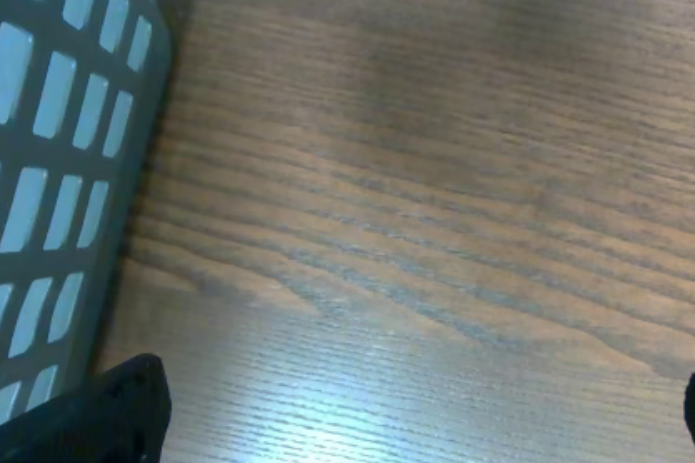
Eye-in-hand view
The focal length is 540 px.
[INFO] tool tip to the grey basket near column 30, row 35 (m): 0.144
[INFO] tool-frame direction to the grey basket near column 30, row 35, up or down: up
